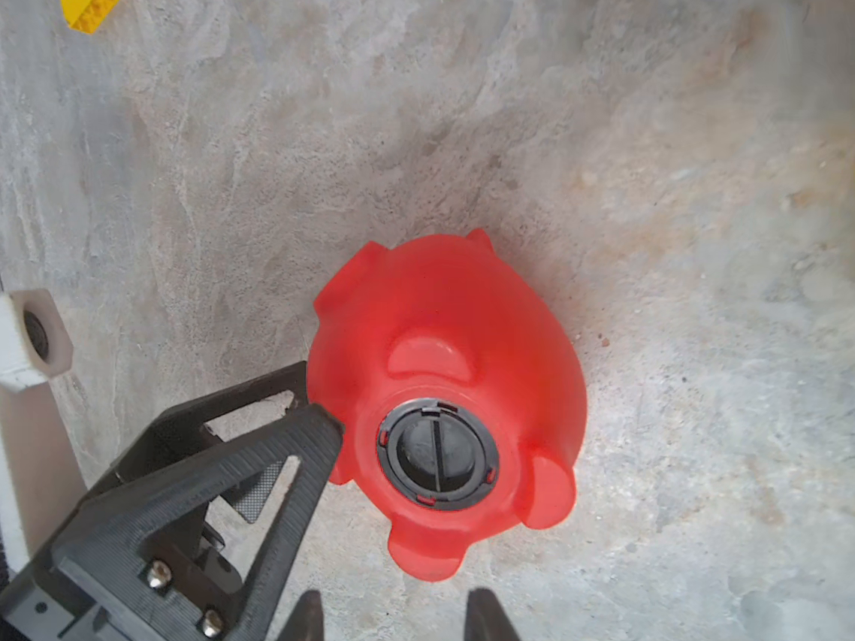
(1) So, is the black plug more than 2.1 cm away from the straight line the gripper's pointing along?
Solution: yes
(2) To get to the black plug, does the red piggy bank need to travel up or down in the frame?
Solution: down
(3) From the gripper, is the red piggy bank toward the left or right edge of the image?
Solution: right
